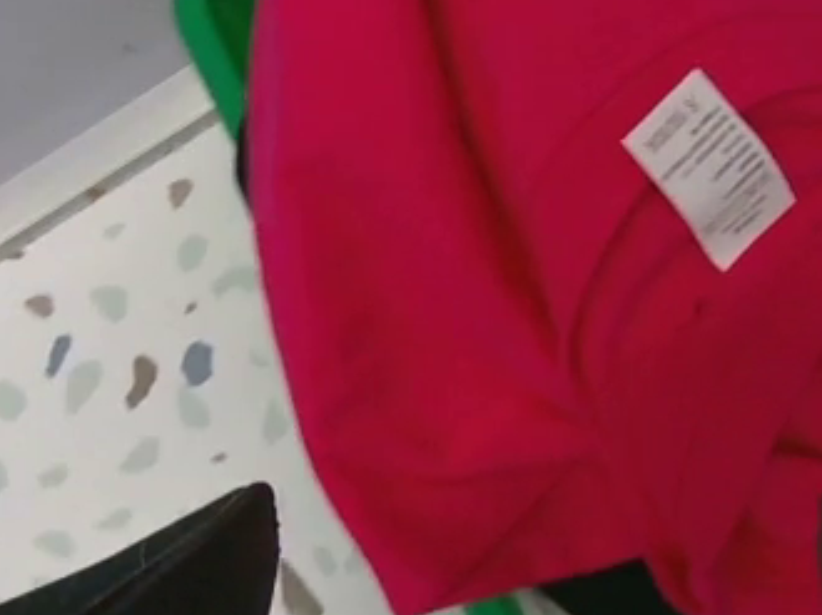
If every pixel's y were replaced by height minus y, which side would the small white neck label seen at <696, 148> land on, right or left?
Right.
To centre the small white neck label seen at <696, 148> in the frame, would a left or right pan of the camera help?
Right.
